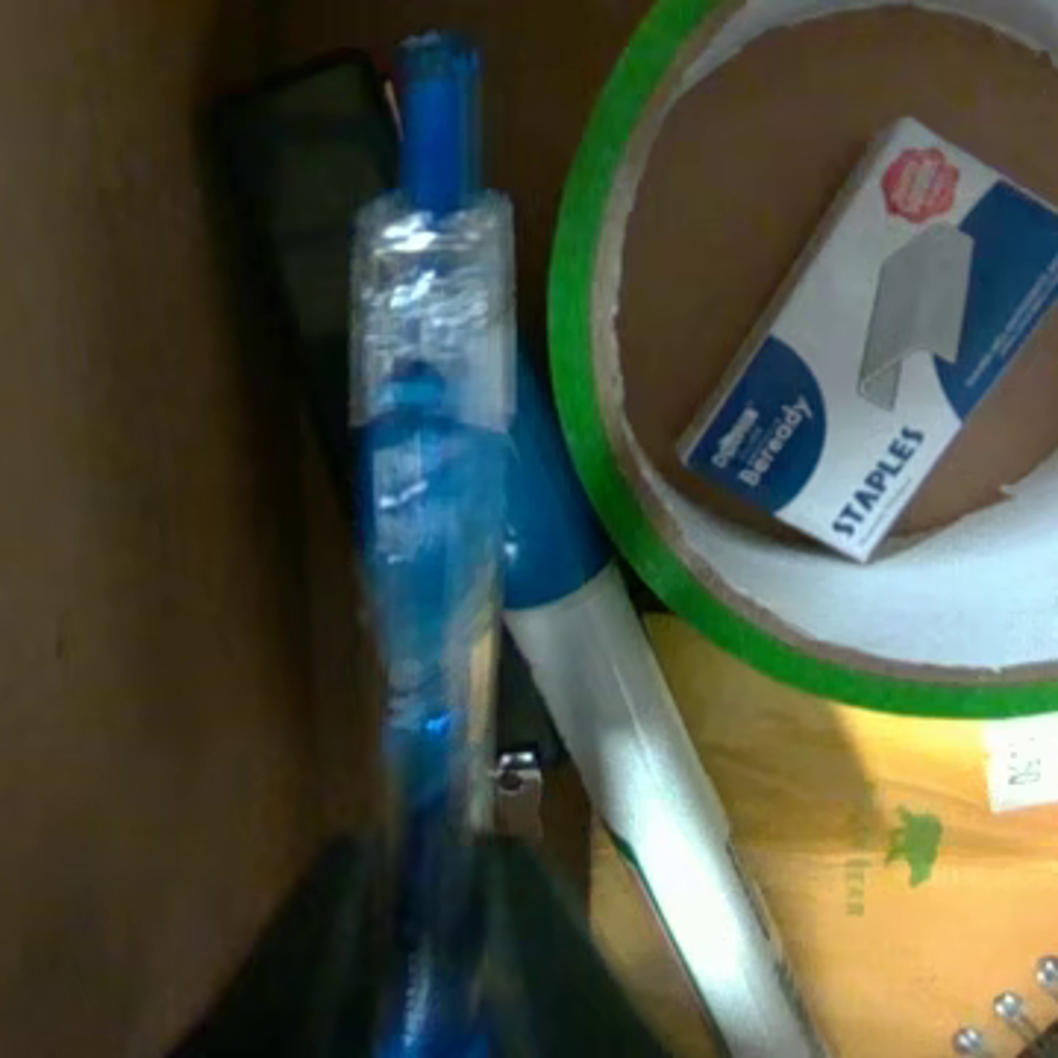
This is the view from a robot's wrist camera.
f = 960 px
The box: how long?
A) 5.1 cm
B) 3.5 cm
A
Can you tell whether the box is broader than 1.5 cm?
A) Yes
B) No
A
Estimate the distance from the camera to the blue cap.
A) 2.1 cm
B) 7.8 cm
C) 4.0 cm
B
